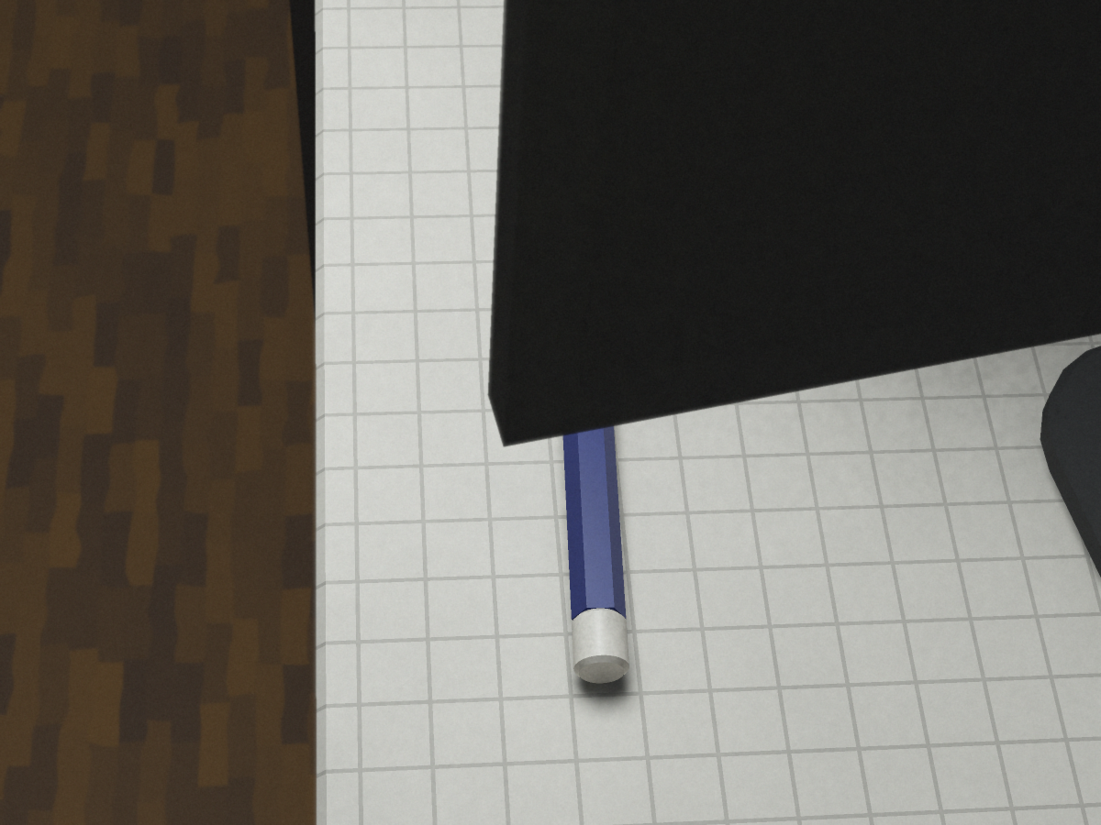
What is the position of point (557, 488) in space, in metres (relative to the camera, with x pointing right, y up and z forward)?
(0.001, -0.016, 0.414)

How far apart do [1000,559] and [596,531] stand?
8.6 centimetres

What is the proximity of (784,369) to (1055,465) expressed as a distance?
19.3cm

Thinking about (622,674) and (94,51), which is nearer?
(622,674)

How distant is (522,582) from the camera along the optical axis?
15.76 inches

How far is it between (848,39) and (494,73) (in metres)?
0.30

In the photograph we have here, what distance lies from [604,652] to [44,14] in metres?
1.55

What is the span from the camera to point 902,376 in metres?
0.43

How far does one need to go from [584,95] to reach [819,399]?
247 mm

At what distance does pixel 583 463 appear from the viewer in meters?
0.41

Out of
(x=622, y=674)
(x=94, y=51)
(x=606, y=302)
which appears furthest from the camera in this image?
(x=94, y=51)

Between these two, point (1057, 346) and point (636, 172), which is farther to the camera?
point (1057, 346)

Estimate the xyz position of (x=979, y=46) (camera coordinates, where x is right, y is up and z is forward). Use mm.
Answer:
(44, 37, 200)

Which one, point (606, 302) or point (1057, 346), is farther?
point (1057, 346)

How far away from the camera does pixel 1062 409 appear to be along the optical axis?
420 millimetres

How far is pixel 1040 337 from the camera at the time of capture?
25.1 cm

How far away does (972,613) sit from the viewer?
401 millimetres

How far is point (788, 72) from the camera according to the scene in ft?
0.64

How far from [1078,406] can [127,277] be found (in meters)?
1.29

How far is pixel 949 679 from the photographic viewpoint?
392 millimetres

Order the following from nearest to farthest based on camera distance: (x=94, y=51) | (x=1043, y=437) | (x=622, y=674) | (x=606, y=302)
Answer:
(x=606, y=302) < (x=622, y=674) < (x=1043, y=437) < (x=94, y=51)

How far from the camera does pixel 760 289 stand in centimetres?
22.5

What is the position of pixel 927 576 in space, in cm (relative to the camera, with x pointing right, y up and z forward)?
(7.8, -3.4, 40.6)
